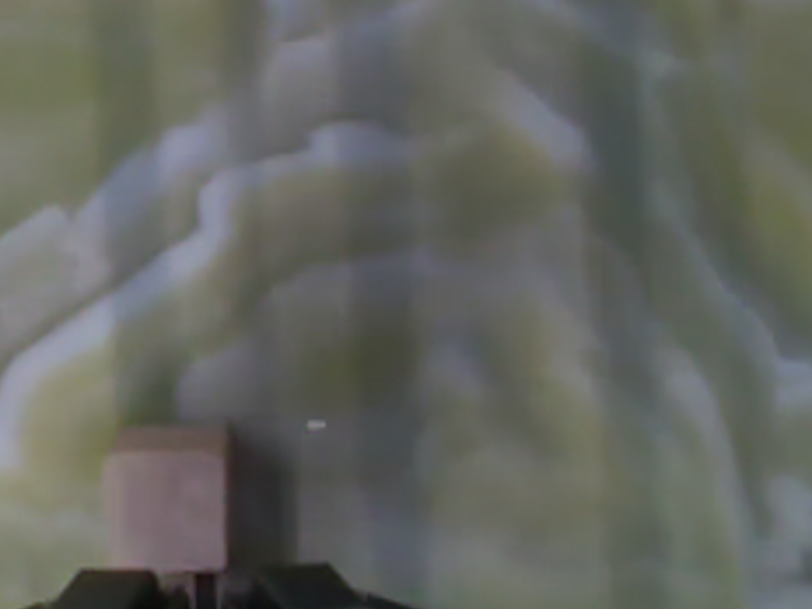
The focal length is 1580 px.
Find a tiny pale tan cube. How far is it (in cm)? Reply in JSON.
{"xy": [169, 460], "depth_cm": 24.7}
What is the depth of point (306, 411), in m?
0.263
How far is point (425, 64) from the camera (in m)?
0.258
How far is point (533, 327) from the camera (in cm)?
26.1
